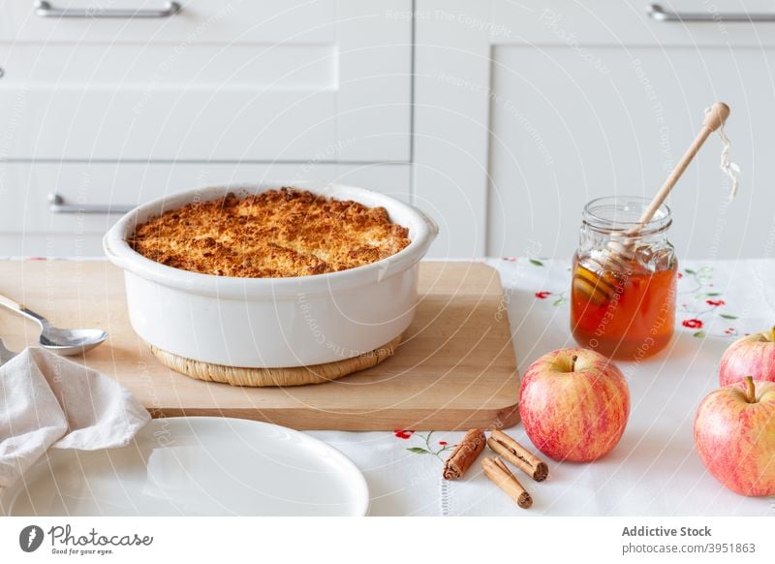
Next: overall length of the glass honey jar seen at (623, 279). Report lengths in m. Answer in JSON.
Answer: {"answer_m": 0.121}
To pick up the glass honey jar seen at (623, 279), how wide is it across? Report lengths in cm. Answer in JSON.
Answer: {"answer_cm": 7.6}
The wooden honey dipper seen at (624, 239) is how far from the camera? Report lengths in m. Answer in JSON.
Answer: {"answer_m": 1.103}
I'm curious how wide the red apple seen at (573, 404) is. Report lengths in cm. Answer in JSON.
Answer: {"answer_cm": 7.5}
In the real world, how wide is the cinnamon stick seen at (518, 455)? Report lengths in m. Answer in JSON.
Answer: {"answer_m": 0.013}
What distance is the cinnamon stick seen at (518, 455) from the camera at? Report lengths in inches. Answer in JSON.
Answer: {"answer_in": 39.0}
